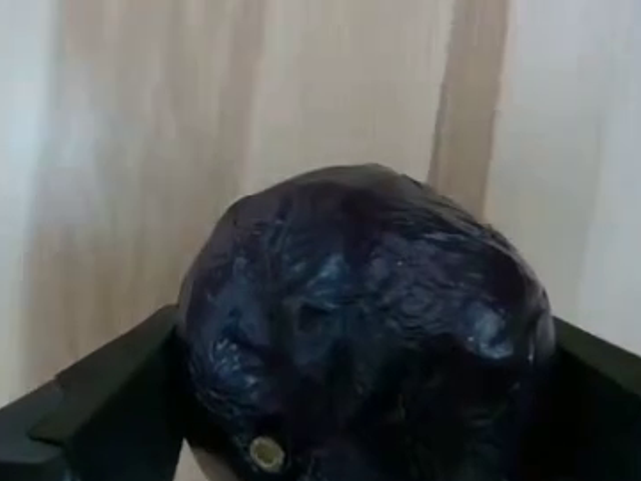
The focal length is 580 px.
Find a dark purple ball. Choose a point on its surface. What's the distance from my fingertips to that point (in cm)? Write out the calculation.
Where the fingertips would meet: pixel (351, 337), depth ~ 11.0 cm
Dark purple ball: pixel (366, 322), depth ~ 7.7 cm
Forward = object depth - fingertip depth = 7.7 - 11.0 = -3.3 cm
Right of the fingertips ~ -0.1 cm
Down from the fingertips ~ -0.8 cm
Total distance = sqrt(forward**2 + right**2 + down**2) = sqrt((-3.3)**2 + (-0.1)**2 + (-0.8)**2) = 3.4 cm
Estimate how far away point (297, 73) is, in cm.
13.6
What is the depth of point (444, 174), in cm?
14.2
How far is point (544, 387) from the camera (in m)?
0.080
